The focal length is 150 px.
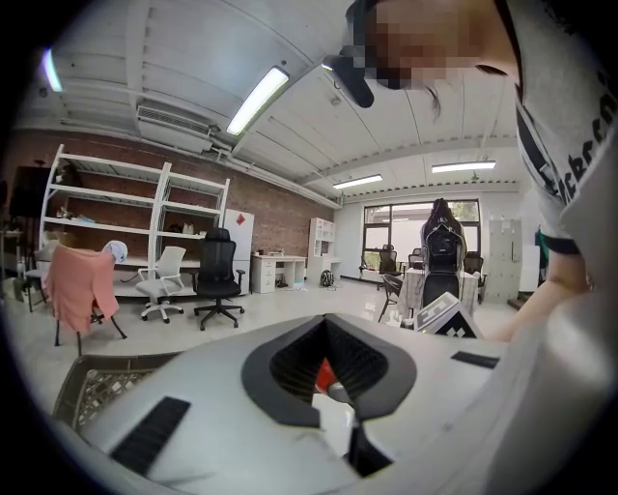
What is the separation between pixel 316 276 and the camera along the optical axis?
3518 mm

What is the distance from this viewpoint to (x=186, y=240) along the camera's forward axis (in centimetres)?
177.4

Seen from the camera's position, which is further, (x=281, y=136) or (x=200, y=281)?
(x=281, y=136)

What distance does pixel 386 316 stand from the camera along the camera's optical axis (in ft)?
6.126

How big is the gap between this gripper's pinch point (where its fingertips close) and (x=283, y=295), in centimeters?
255.0

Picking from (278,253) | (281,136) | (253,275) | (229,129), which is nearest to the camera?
(229,129)

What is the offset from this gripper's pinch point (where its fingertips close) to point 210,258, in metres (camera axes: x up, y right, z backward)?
(-0.128, -1.282, -1.363)

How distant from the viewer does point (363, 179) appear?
2.619 metres

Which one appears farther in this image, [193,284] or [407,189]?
[407,189]

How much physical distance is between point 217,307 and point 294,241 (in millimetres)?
2440

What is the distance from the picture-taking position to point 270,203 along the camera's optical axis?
304.5cm

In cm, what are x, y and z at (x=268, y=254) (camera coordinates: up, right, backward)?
(-24.0, -102.8, -291.7)

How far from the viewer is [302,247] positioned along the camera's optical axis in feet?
12.440

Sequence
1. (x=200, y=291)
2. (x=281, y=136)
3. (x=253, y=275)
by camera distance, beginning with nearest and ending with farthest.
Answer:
(x=200, y=291), (x=281, y=136), (x=253, y=275)

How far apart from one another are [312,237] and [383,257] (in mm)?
1912

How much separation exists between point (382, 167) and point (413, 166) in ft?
2.080

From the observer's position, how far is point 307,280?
3608 millimetres

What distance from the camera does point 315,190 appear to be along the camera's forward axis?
4063 millimetres

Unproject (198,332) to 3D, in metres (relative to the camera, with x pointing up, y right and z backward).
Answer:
(-0.834, -1.125, -1.007)

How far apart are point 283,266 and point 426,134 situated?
352.4cm

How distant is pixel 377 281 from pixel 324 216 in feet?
8.010

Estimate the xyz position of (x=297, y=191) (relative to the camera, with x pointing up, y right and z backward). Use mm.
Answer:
(1233, -496, -3366)

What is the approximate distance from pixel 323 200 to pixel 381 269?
2.370 m

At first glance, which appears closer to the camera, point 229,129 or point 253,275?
point 229,129

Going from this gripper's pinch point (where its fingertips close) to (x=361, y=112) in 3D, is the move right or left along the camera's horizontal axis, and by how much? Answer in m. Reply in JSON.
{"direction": "right", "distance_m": 0.533}

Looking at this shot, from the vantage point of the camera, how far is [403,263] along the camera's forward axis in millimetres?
3344

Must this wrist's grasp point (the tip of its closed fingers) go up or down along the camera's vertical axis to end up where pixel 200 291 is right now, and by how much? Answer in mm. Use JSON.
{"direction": "down", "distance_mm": 400}
